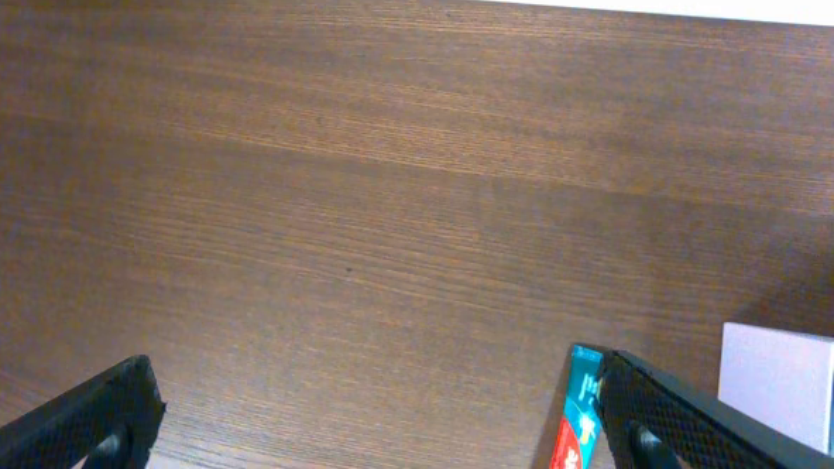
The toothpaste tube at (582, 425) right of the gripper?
yes
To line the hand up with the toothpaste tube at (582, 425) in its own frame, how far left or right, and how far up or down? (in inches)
You'd move 5.6 inches right and 8.0 inches down.
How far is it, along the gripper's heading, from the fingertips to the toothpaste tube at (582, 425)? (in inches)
Estimated 6.1 inches.
